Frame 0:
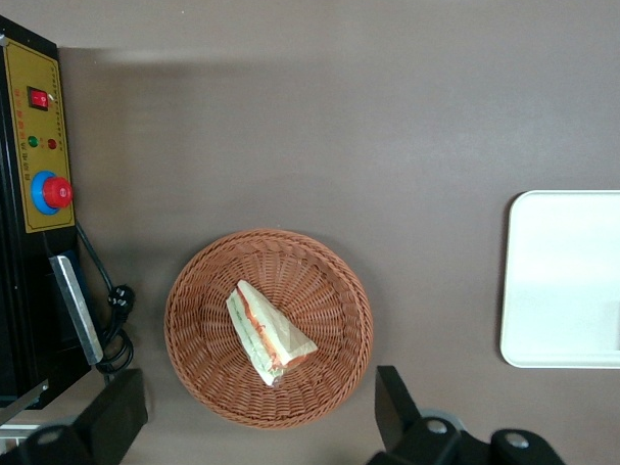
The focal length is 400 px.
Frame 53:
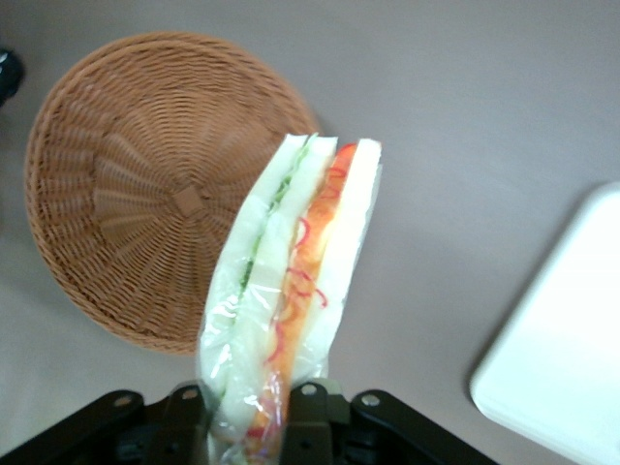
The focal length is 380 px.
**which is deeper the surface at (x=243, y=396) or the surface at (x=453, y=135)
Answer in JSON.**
{"estimate": "surface at (x=453, y=135)"}

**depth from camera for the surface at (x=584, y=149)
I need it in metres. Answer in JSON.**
{"estimate_m": 0.351}

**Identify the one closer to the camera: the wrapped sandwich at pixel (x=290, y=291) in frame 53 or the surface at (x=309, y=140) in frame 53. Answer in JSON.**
{"estimate": "wrapped sandwich at pixel (x=290, y=291) in frame 53"}

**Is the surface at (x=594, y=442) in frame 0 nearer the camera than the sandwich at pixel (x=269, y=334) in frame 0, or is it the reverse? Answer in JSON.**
{"estimate": "sandwich at pixel (x=269, y=334) in frame 0"}

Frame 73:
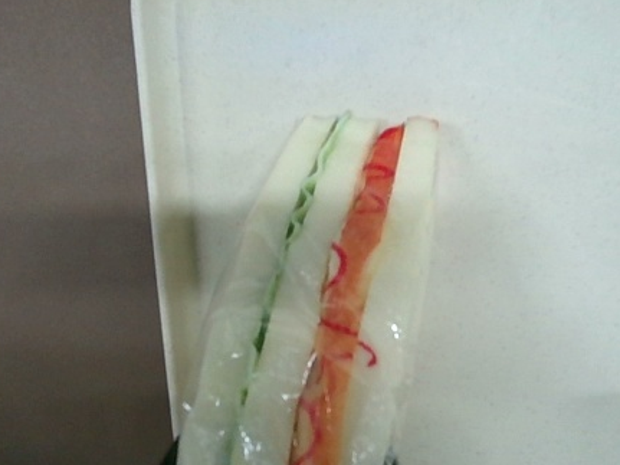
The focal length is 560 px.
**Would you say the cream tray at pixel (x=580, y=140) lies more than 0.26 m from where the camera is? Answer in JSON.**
{"estimate": false}

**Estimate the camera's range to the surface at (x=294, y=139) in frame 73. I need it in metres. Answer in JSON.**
{"estimate_m": 0.195}

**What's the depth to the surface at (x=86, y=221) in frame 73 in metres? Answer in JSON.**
{"estimate_m": 0.223}

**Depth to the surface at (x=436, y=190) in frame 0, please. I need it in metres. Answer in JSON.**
{"estimate_m": 0.573}

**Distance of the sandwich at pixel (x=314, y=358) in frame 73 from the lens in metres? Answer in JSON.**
{"estimate_m": 0.133}

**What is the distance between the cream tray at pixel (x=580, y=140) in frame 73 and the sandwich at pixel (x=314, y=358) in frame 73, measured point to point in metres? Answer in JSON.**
{"estimate_m": 0.123}

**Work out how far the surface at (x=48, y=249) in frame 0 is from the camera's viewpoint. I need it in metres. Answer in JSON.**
{"estimate_m": 0.524}

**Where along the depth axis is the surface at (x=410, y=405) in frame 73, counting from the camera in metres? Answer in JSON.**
{"estimate_m": 0.210}

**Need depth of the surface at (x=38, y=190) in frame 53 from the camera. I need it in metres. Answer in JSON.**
{"estimate_m": 0.358}

